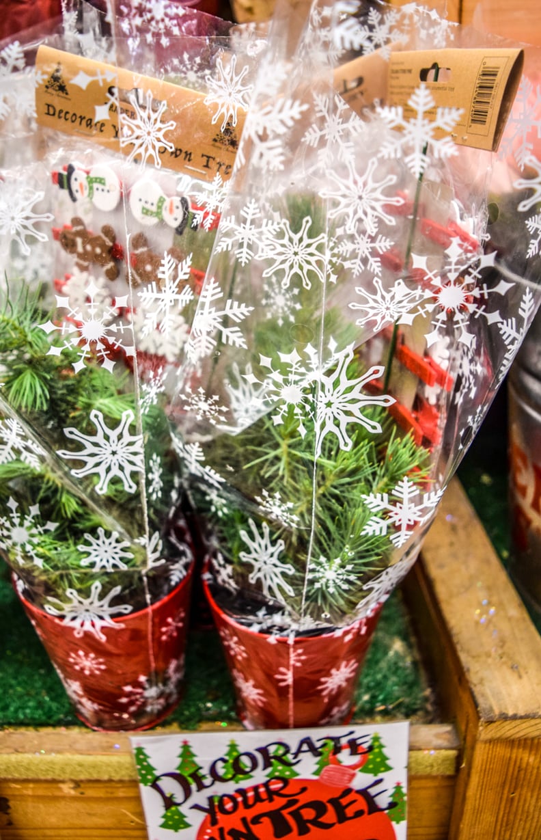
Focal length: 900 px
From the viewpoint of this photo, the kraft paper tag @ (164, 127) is 59 centimeters away.
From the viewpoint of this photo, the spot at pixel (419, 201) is 55 centimeters away.
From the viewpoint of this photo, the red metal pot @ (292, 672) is 66 centimeters away.
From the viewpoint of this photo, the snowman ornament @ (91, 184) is 61 centimeters away.
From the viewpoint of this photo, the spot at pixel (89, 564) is 65 centimeters away.
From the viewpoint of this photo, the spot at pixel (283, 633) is 64 centimeters away.
